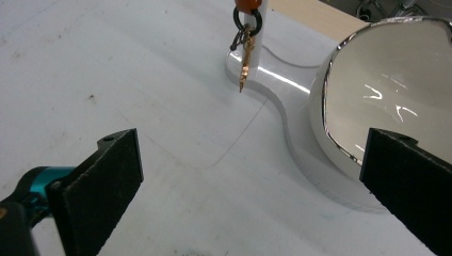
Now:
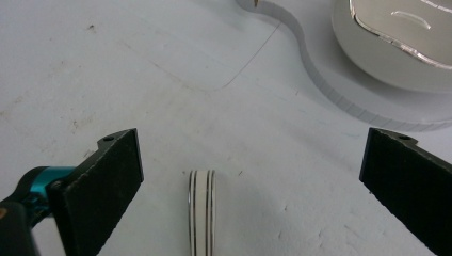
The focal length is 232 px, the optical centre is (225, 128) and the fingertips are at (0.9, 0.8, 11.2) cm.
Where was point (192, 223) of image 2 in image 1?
out of view
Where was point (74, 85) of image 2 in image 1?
[74, 159]
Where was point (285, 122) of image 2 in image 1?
[268, 202]
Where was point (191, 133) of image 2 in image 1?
[183, 212]
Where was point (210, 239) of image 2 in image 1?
out of view
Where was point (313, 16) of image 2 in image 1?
[296, 99]
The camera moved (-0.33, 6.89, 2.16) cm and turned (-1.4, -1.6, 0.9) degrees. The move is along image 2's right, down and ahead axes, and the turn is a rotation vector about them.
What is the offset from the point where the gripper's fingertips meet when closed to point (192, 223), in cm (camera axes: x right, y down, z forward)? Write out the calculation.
Match in image 1: out of view, so can't triangulate
Depth by eye ≈ 16.1 cm
Right of the camera = (x − centre x) × depth / focal length = (192 − 225) × 16.1 / 232 = -2.3 cm
Down from the camera = (y − centre y) × depth / focal length = (223 − 128) × 16.1 / 232 = 6.6 cm
Offset = (right, down, depth) − fingertips = (-2.3, 6.6, 16.1) − (0.9, 0.8, 11.2) = (-3.2, 5.8, 4.9) cm
Between the fingers? no
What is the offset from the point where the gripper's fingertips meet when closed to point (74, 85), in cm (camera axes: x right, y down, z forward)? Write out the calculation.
Match in image 1: (74, 159)
Lens distortion: small
With the camera's turn undone = (74, 159) rotated by (1.4, 1.6, -0.9) degrees = (84, 155)
Parallax in y = 155 − 85 = 70 px
Pixels from centre = 155 − 128 = 27 px
Depth = (focal length × move down − pixels from centre × move ahead) / parallax = (232 × 6.89 − 27 × 2.16) / 70 = (1598.48 − 58.32) / 70 = 1540.16 / 70 = 22.0 cm
Right of the camera ≈ -14.5 cm
Down from the camera ≈ -4.1 cm
Offset = (right, down, depth) − fingertips = (-14.5, -4.1, 22.0) − (0.9, 0.8, 11.2) = (-15.4, -4.9, 10.8) cm
Between the fingers? no
